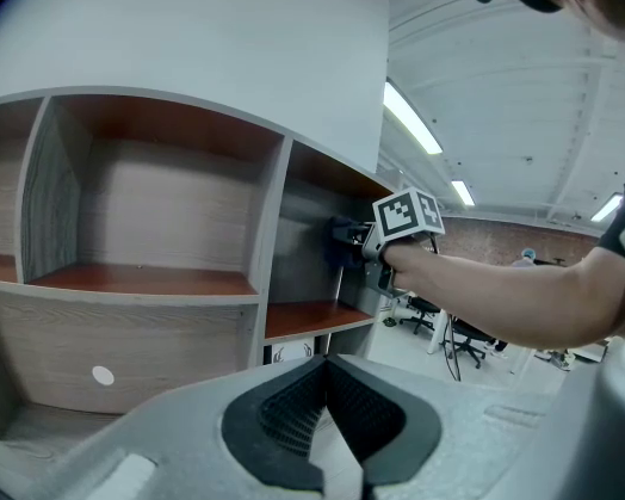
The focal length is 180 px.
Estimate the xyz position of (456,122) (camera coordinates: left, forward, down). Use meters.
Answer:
(-1.723, 1.608, -1.648)

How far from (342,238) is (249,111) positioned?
0.308 m

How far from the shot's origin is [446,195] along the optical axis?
366.6 centimetres

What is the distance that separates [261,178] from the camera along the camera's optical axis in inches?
10.52

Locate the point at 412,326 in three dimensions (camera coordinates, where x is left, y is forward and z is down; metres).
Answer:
(-1.729, 2.687, 1.321)

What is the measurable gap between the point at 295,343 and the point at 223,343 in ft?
0.562

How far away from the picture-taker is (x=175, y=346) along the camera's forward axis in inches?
10.79

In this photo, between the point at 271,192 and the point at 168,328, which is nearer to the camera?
the point at 271,192

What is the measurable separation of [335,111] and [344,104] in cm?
4.6

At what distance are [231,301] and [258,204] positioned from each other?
0.143 meters

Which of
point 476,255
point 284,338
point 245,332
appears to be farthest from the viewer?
point 476,255

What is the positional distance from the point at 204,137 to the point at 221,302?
230 millimetres

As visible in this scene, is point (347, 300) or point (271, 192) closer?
point (271, 192)

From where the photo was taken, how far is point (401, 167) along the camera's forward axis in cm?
307.1

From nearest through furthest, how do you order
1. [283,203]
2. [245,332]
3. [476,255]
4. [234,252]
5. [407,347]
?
1. [245,332]
2. [234,252]
3. [283,203]
4. [407,347]
5. [476,255]

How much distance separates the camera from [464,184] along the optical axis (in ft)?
7.862

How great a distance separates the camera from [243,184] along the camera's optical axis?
1.031ft

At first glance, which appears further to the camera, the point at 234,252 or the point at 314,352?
the point at 314,352

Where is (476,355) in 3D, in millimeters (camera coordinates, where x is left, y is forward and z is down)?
(-2488, 1832, 1570)

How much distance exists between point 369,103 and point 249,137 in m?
0.466

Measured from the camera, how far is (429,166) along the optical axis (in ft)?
9.141

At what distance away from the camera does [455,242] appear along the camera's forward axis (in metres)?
4.166

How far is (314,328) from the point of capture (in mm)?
281
